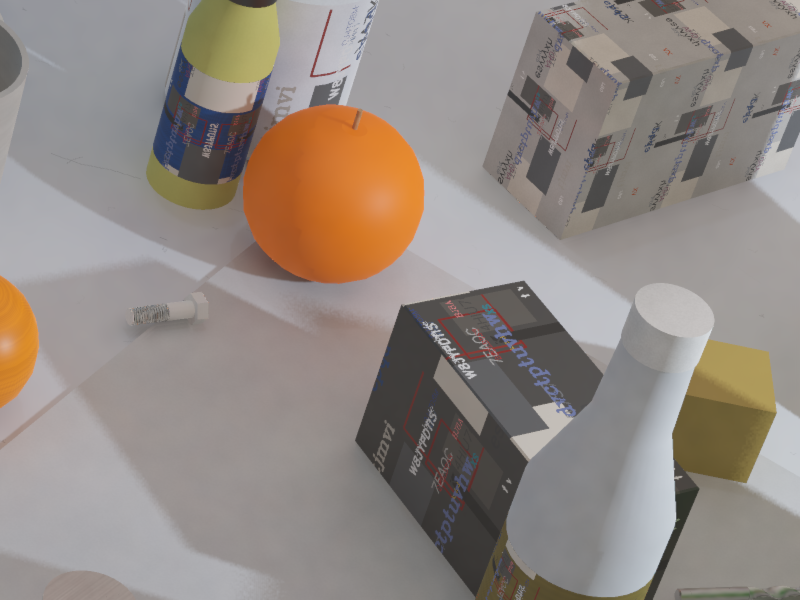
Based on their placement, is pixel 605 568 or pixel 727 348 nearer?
pixel 605 568

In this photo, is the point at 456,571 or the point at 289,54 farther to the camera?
the point at 289,54

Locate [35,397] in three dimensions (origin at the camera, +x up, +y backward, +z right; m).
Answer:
(-0.041, -1.540, -0.154)

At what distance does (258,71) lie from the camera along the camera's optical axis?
1628mm

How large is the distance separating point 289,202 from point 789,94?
0.988 ft

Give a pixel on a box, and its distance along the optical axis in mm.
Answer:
[646, 106], 1697 mm

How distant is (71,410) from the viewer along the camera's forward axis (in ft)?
5.042

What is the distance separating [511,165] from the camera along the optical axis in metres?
1.738

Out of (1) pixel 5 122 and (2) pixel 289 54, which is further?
(2) pixel 289 54

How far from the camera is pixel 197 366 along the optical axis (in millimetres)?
1581

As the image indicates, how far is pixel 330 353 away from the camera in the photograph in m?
1.612

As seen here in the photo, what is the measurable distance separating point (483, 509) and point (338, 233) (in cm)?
16.9

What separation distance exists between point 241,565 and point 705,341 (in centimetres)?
27.0

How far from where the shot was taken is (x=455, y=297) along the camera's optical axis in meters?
1.534

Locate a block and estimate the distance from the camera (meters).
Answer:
[725, 412], 1.592 meters

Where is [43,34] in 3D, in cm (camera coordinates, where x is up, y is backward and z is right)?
(12.8, -174.5, -17.1)

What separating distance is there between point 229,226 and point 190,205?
0.067ft

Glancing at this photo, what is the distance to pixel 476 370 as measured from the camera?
150.0 cm

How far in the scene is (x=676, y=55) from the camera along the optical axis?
170.0 cm
